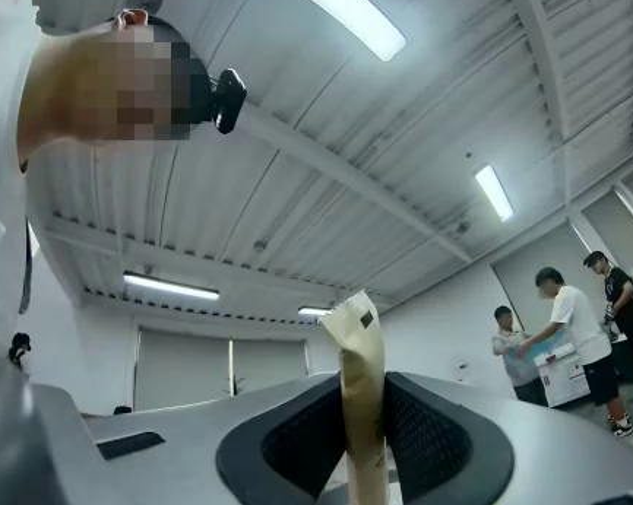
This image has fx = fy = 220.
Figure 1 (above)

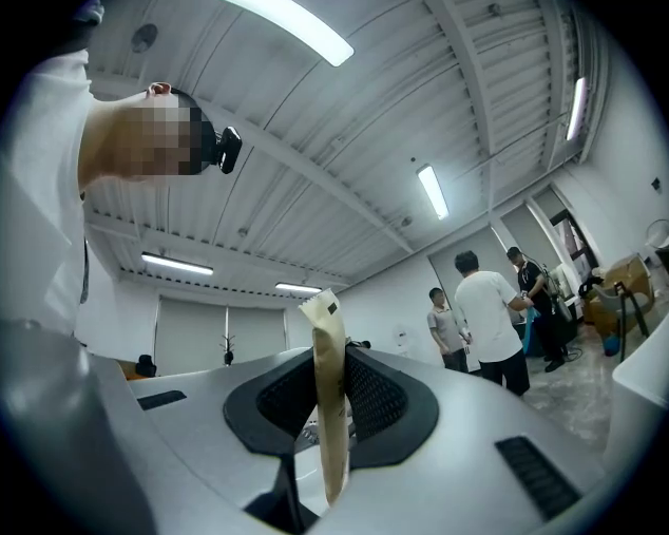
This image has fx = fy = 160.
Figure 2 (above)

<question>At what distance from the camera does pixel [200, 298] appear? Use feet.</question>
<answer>That's 10.6ft.</answer>
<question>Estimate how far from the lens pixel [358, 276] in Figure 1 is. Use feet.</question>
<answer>Pixel [358, 276] in Figure 1 sits about 11.6ft away.</answer>
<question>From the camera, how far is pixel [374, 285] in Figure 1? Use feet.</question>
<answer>It's about 12.7ft away.</answer>
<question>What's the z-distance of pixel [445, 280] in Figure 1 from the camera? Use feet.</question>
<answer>Roughly 12.1ft from the viewpoint.</answer>
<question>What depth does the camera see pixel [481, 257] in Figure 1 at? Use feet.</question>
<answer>Maybe 10.5ft.</answer>
